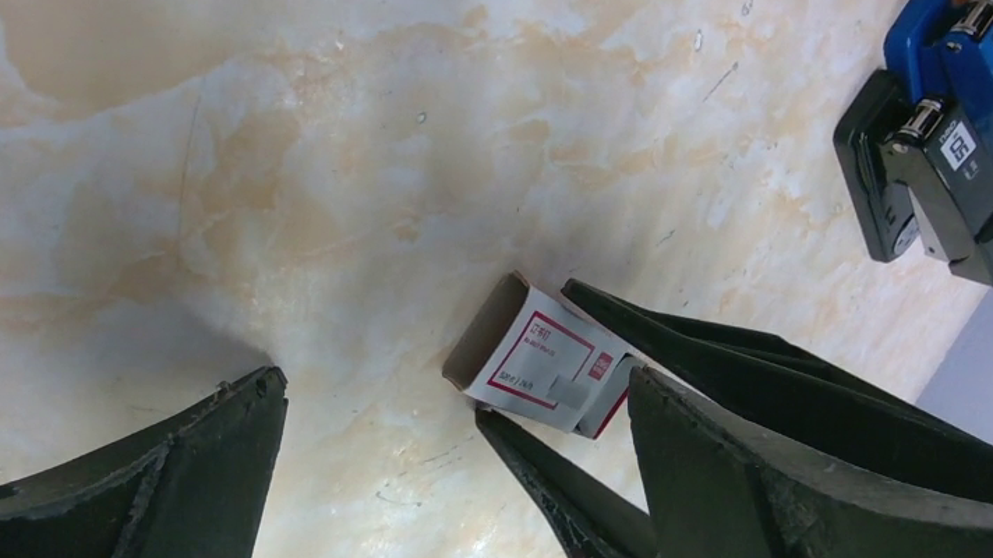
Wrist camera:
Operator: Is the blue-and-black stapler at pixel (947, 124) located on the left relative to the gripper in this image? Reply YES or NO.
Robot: NO
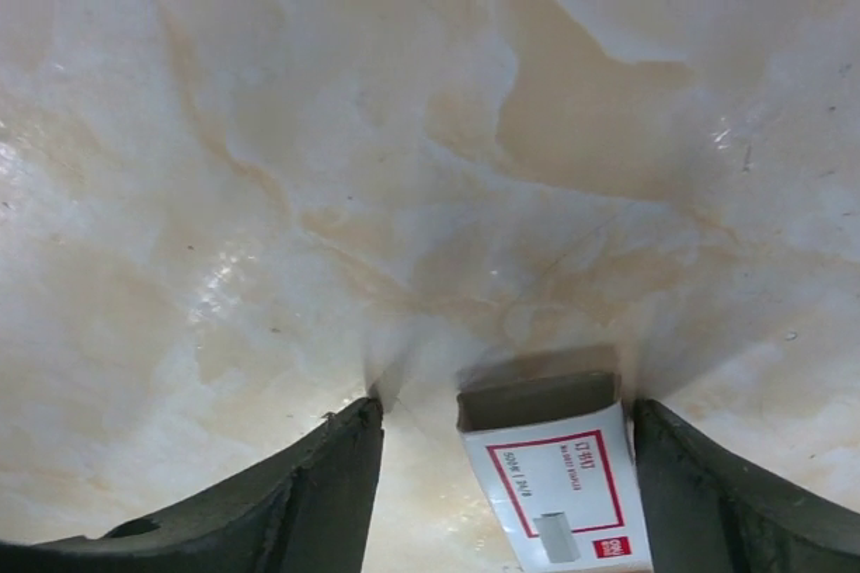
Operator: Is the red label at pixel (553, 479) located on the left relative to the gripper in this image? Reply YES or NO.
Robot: NO
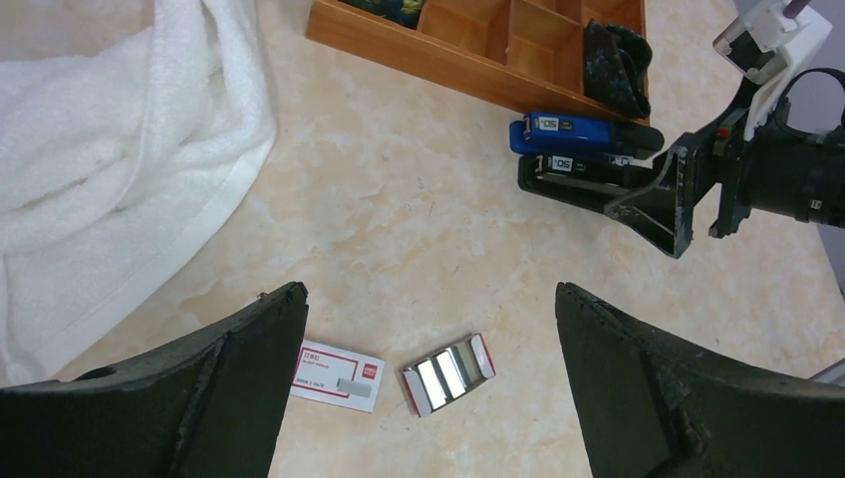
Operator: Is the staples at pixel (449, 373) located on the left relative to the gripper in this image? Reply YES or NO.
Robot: NO
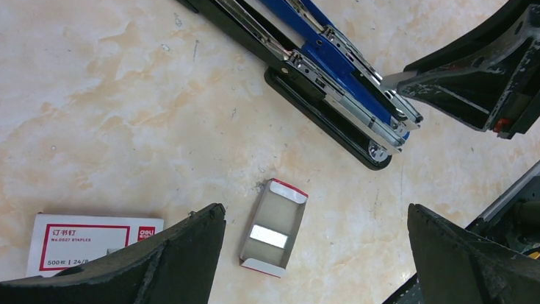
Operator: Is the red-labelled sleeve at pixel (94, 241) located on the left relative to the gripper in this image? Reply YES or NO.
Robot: YES
